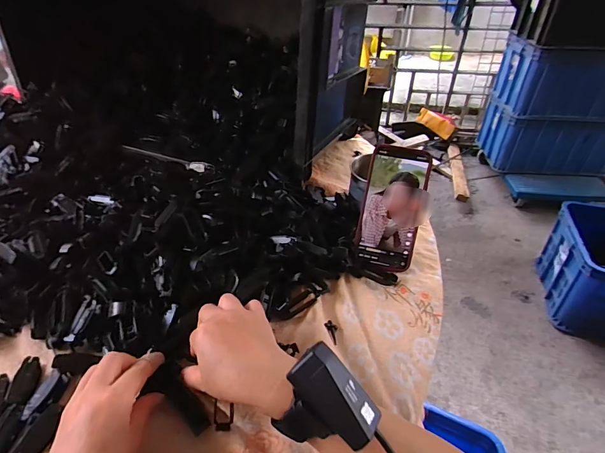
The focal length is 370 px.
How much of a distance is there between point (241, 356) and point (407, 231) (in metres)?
0.287

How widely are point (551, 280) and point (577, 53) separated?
0.967m

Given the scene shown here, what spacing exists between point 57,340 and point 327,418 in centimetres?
30.7

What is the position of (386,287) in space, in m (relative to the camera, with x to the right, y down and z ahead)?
(0.109, 0.079, 0.479)

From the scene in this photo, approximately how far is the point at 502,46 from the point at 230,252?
2.420 metres

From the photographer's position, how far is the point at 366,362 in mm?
390

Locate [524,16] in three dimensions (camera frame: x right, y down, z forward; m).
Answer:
(1.056, -1.001, 1.763)

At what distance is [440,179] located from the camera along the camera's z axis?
2.285 meters

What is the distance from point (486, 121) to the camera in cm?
222.0

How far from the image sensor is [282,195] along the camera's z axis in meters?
0.505

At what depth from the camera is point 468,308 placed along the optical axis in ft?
5.018

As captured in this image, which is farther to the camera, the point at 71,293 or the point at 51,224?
the point at 51,224

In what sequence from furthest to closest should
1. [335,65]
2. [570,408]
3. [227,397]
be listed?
[570,408] → [335,65] → [227,397]

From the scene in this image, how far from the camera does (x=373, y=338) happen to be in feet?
1.363

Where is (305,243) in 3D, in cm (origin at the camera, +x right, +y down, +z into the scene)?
(0.4, 2.2, 46.5)

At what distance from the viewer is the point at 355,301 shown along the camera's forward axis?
46.0 centimetres

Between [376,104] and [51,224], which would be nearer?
[51,224]

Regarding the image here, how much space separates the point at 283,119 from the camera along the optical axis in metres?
0.648

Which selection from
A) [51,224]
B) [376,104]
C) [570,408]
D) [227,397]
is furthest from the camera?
[376,104]

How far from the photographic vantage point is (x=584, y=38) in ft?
4.762

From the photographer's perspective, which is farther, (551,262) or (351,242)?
(551,262)

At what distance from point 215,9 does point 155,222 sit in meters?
0.602

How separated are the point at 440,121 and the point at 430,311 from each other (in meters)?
2.403
